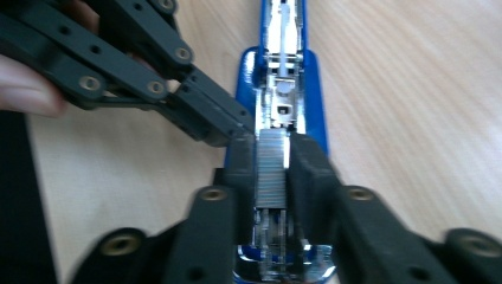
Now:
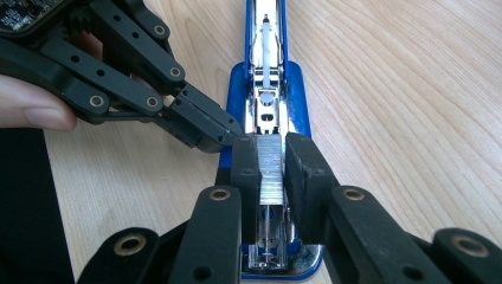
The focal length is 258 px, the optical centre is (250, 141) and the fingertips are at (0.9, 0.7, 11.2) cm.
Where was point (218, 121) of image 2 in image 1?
[229, 112]
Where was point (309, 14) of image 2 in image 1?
out of view
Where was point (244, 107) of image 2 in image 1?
[255, 97]
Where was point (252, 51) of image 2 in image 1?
[267, 34]
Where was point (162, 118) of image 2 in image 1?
[166, 107]
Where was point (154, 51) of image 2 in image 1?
[159, 28]
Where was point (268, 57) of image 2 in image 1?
[285, 42]
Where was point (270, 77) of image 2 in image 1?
[287, 65]
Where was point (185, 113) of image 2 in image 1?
[193, 101]
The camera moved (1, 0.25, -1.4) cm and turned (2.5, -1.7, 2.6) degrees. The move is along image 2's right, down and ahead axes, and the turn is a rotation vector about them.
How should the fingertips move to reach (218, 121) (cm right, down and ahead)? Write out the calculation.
Match in image 1: (229, 112)
Lens distortion: small
With the camera's turn undone = (229, 112) rotated by (-2.5, 1.7, -2.6) degrees = (236, 124)
Shift in x = 236 - 218 = 18 px
Pixels from centre = 236 - 250 = -14 px
Depth = (focal length * move right - pixels from centre * move ahead) / shift = (258 * 1 - (-14) * (-1.4)) / 18 = (258 - 19.6) / 18 = 238.4 / 18 = 13.2 cm
Right of the camera = (x - centre x) * depth / focal length = (218 - 250) * 13.2 / 258 = -1.6 cm
Down from the camera = (y - centre y) * depth / focal length = (121 - 141) * 13.2 / 258 = -1.0 cm
From the fingertips = (right, down, depth) - fingertips = (-1.6, -1.0, 13.2) - (0.9, 0.7, 11.2) = (-2.5, -1.7, 2.0) cm
Would the fingertips close on that exact spot? no
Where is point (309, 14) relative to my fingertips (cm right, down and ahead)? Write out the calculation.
Match in image 1: out of view, so can't triangulate
Estimated depth ≈ 20.8 cm
Right of the camera = (x - centre x) * depth / focal length = (309 - 250) * 20.8 / 258 = 4.8 cm
Down from the camera = (y - centre y) * depth / focal length = (14 - 141) * 20.8 / 258 = -10.2 cm
From the fingertips = (right, down, depth) - fingertips = (4.8, -10.2, 20.8) - (0.9, 0.7, 11.2) = (3.9, -10.9, 9.6) cm
Would the fingertips close on that exact spot? no
